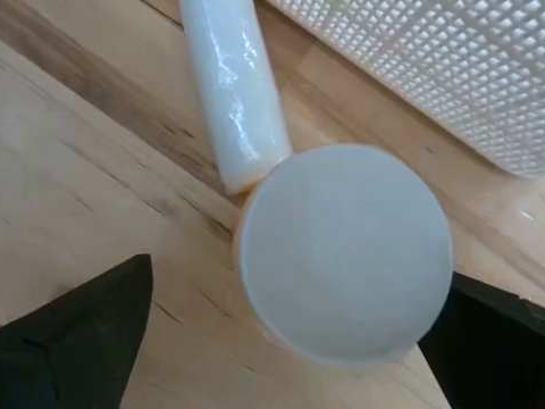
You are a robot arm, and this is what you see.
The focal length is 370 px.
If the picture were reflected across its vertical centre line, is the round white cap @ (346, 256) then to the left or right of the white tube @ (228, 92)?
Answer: left
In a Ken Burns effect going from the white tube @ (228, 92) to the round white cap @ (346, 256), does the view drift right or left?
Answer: right
